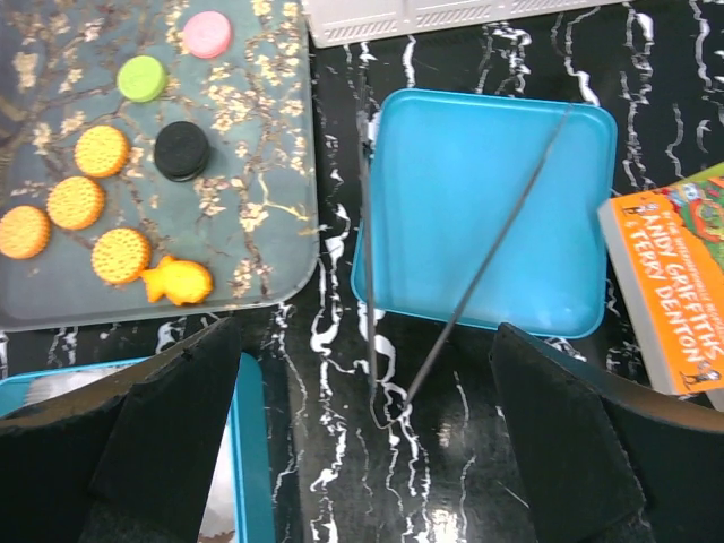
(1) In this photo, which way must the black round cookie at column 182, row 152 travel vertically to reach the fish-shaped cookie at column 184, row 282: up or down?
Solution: down
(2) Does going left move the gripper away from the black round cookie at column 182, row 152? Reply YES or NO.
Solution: NO.
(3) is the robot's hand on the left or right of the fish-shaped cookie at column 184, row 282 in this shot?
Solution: right
